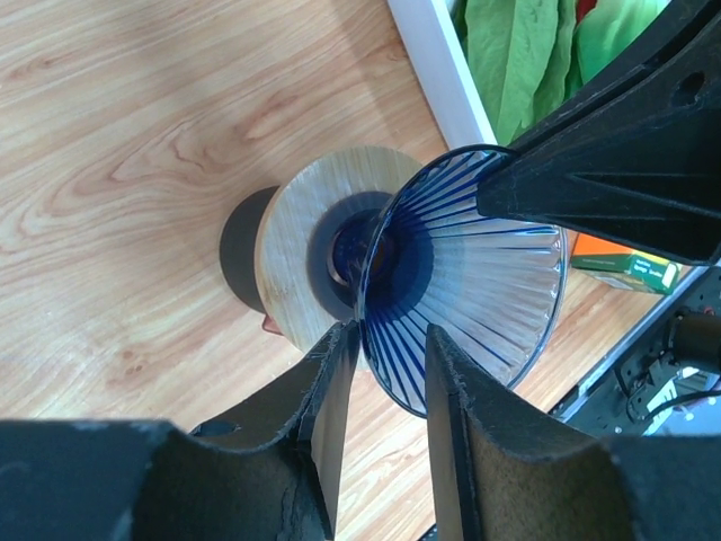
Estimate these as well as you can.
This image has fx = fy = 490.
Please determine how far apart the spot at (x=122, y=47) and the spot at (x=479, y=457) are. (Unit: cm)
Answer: Approximately 32.3 centimeters.
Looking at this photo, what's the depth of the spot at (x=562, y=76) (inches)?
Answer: That's 13.2 inches.
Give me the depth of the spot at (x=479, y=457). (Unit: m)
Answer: It's 0.057 meters away.
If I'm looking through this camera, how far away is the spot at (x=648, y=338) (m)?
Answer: About 0.508 meters from the camera.
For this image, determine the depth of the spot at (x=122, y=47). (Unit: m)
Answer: That's 0.296 meters.
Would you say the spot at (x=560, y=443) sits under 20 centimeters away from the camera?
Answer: Yep
